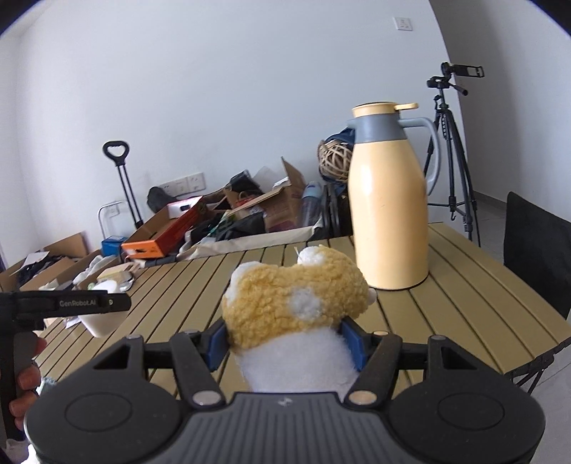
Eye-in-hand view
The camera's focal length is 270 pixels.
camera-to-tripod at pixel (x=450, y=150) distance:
0.881 meters.
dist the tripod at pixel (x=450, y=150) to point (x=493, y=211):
1.860 meters.
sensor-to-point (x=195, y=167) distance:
1.242 meters.
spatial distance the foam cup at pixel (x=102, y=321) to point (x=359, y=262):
0.418 meters.
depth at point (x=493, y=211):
2.075 meters.
